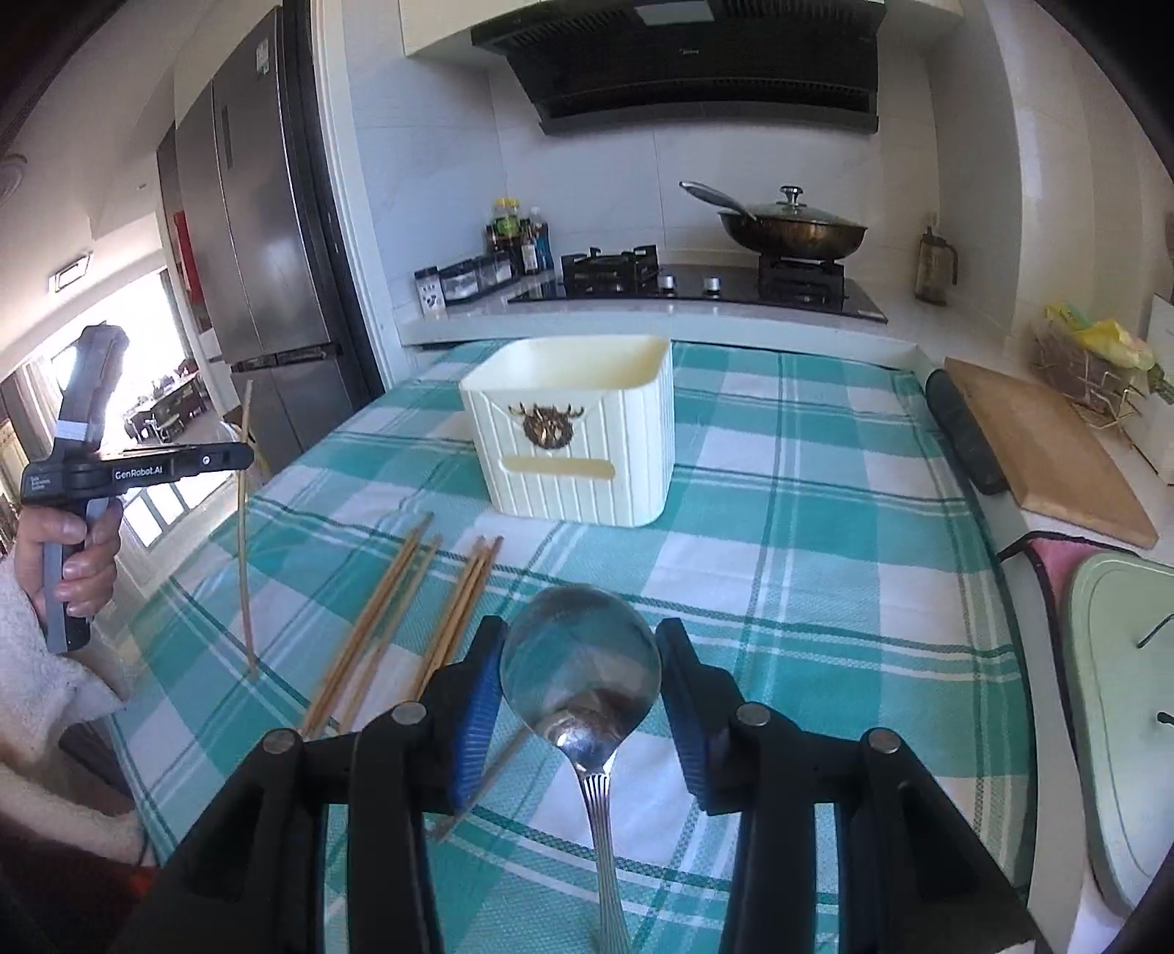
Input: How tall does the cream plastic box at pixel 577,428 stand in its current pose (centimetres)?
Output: 12.2 cm
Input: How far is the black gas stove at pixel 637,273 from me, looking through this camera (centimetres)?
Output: 89.1 cm
